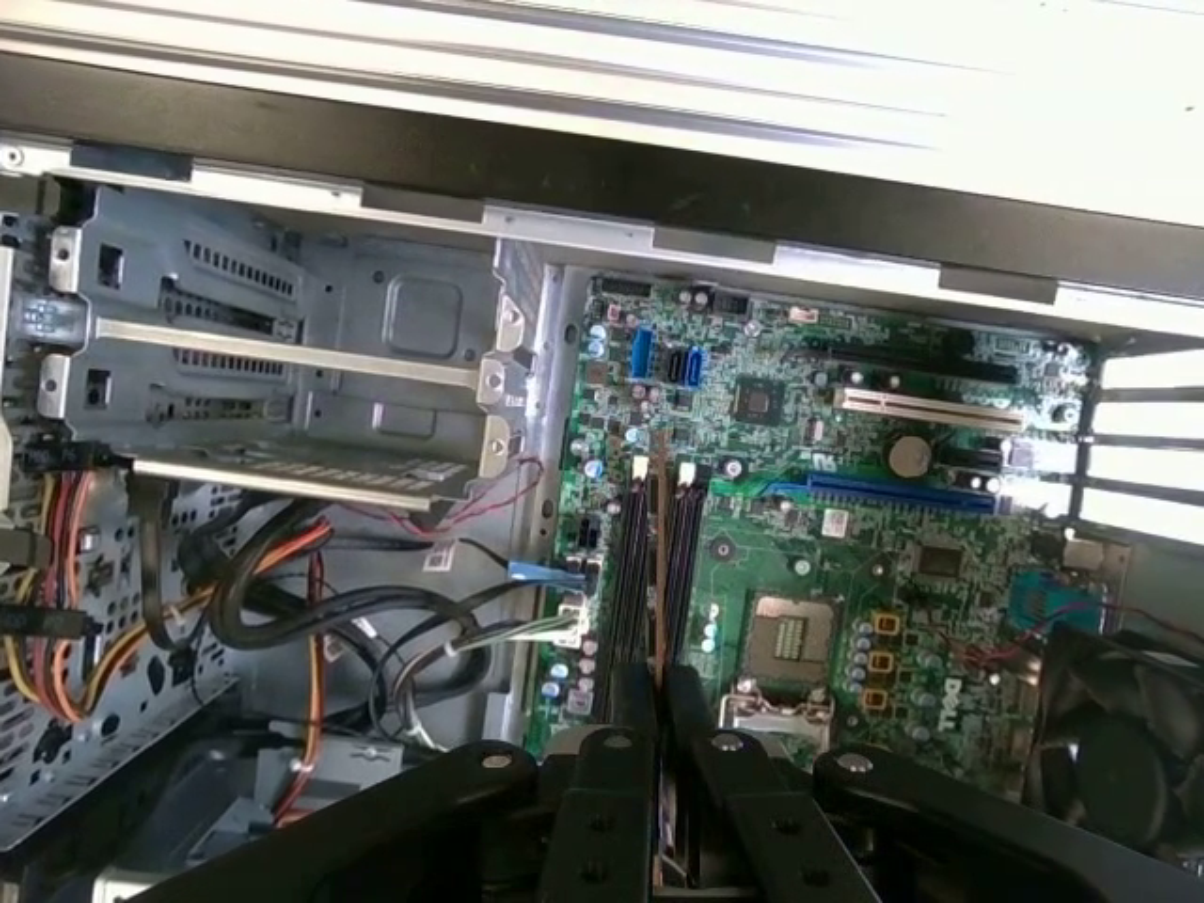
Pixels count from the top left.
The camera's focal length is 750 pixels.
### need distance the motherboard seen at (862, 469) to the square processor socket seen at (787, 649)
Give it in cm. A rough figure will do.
About 9 centimeters, straight-line.

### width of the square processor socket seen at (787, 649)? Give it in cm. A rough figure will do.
Somewhere near 4 centimeters.

